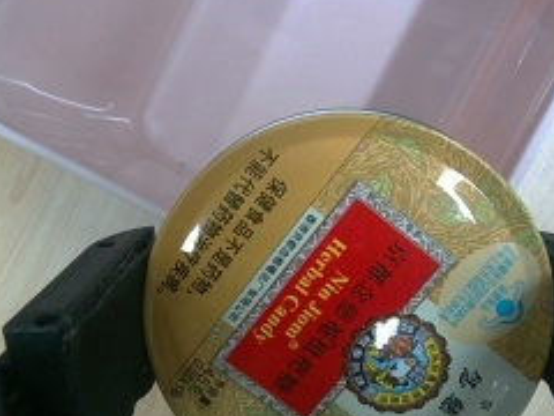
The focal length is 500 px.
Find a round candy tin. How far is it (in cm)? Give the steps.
Location: (349, 276)
Edges: (146, 307), (552, 307)
Size in pixels = 552 - 146 = 406 px
True size ~ 6.8 cm
Depth = focal length * true size / size in pixels = 500 * 6.8 / 406 = 8.4 cm
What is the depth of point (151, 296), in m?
0.084
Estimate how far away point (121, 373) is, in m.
0.079
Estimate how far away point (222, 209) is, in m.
0.081
